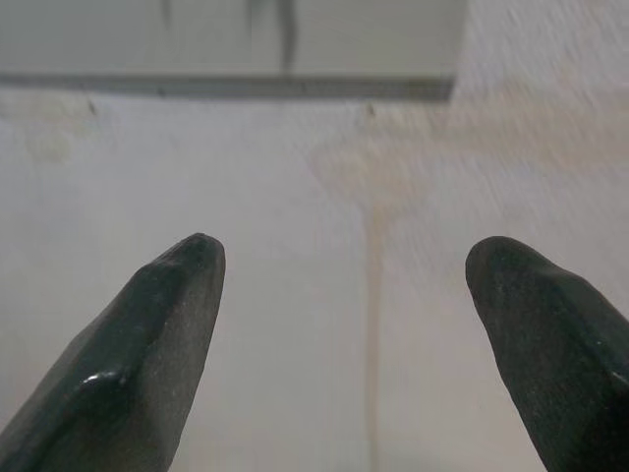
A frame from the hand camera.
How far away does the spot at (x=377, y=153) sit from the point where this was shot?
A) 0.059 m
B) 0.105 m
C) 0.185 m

C

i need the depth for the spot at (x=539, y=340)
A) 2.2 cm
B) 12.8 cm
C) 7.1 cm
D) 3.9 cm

C

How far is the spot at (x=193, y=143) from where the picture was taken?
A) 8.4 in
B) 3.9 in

A

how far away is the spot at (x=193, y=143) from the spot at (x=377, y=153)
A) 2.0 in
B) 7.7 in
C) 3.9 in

C

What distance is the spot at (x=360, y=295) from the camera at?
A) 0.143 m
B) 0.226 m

B

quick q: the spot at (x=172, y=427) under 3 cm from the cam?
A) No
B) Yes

A

